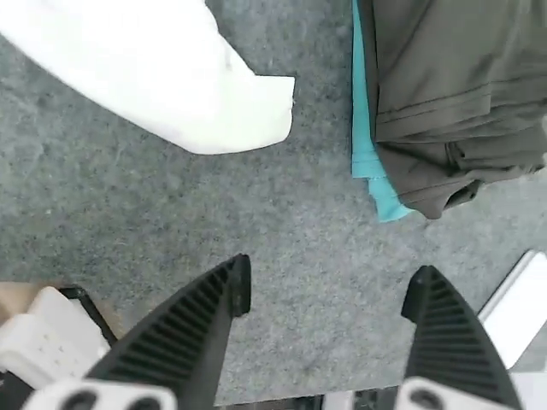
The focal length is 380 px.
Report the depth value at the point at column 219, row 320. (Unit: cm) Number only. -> 10.5
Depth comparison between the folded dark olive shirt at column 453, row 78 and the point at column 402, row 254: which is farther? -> point at column 402, row 254
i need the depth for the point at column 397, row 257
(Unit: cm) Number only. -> 32.6
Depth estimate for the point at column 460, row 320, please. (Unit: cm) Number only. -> 9.8
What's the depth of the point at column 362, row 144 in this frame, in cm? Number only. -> 27.8
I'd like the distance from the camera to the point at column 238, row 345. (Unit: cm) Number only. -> 28.6
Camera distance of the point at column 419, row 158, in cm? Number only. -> 27.3
